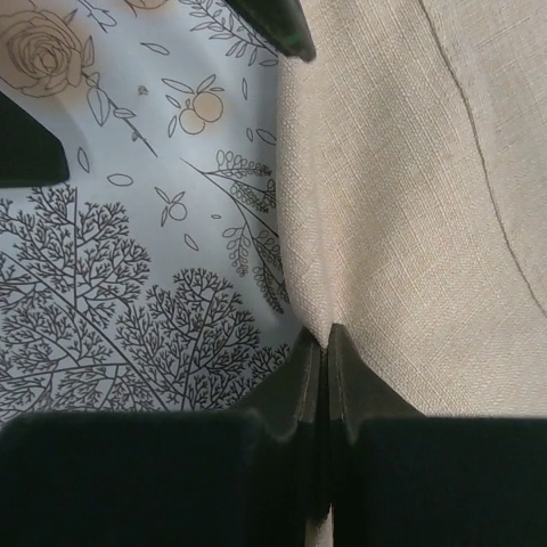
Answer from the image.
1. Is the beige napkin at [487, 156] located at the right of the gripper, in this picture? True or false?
true
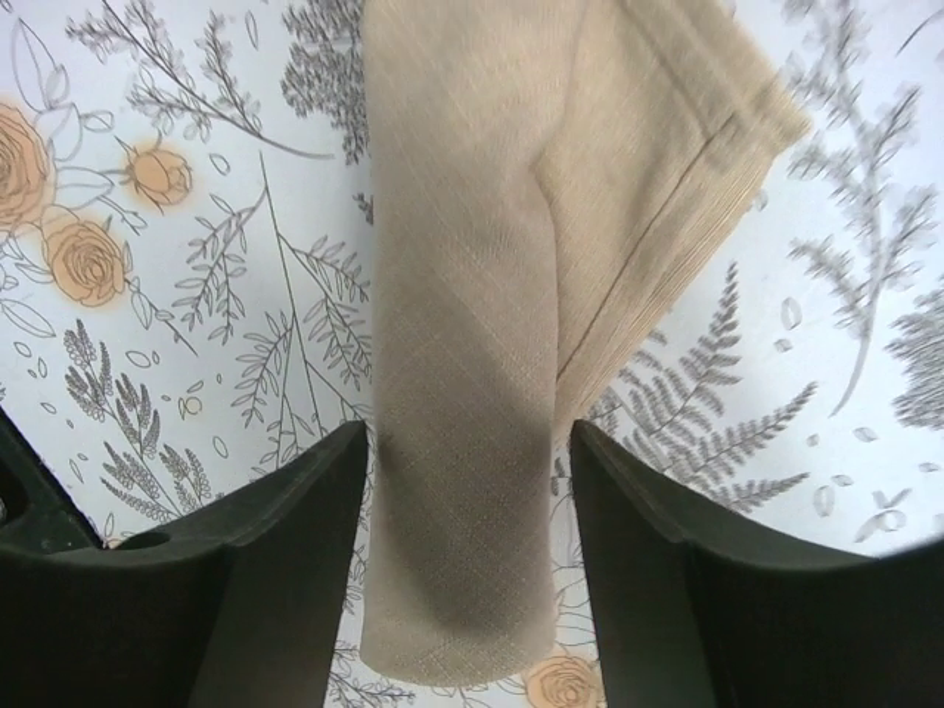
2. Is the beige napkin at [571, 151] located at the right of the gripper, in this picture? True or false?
true
